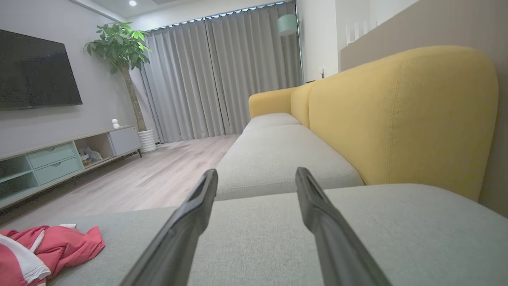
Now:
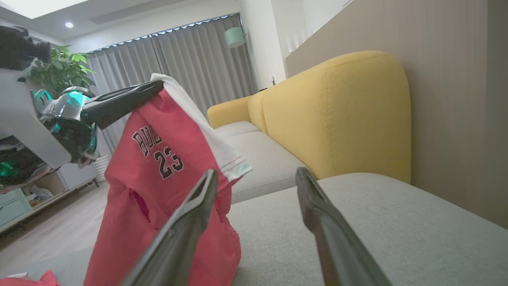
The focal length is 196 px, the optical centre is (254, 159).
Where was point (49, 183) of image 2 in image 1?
[100, 147]
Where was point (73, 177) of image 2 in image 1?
[121, 145]
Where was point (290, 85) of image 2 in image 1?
[348, 78]
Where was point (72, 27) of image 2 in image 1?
[135, 5]
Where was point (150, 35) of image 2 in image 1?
[204, 18]
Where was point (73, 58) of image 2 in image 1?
[133, 35]
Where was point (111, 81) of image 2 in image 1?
[163, 60]
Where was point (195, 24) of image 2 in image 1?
[249, 9]
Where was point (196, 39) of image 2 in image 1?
[248, 24]
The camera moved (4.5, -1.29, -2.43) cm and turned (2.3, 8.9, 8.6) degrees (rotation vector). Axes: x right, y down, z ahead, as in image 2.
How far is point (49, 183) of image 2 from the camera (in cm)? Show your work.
Match in image 1: (100, 147)
Lens distortion: too large to triangulate
Depth by eye ≈ 212.5 cm
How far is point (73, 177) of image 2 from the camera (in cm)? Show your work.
Match in image 1: (121, 145)
Lens distortion: too large to triangulate
Depth by eye ≈ 228.6 cm
